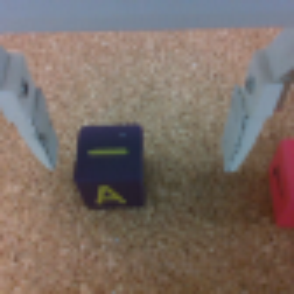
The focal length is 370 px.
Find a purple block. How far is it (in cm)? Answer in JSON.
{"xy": [110, 173], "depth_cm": 18.5}
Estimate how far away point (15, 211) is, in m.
0.213
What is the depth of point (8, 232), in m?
0.207
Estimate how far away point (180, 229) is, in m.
0.204
